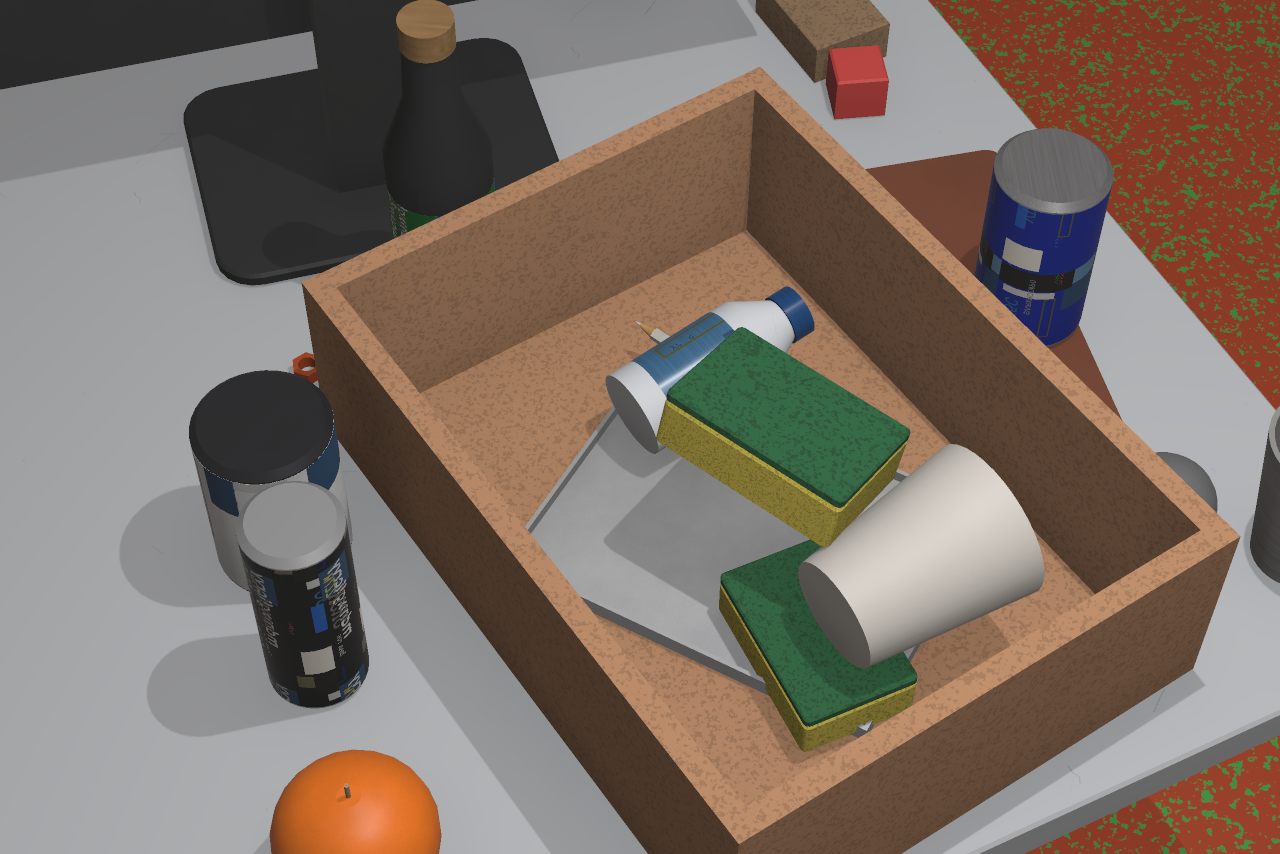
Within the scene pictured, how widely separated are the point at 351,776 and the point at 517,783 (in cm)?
11.2

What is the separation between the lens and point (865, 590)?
1.123 meters

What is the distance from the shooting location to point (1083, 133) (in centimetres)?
234.6

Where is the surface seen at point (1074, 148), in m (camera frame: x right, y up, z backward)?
(0.242, 0.155, -1.280)

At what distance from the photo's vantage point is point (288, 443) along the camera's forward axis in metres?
1.165

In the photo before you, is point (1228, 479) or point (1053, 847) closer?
point (1228, 479)

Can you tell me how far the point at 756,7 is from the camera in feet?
5.006

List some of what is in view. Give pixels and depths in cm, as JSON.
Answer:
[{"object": "cup", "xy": [923, 560], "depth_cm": 112.7}, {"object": "sponge", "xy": [805, 654], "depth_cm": 117.2}]

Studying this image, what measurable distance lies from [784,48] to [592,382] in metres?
0.313

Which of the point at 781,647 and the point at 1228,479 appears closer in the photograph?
the point at 781,647

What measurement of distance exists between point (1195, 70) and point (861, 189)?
1.255m

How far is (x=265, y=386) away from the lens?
3.897 feet

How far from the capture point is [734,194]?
1370 millimetres

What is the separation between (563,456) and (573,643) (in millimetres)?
221

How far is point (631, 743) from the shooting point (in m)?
1.083

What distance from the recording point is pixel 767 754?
3.857 ft

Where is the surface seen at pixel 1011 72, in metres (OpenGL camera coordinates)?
(0.389, 0.371, -2.402)

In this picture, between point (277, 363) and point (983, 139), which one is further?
point (983, 139)
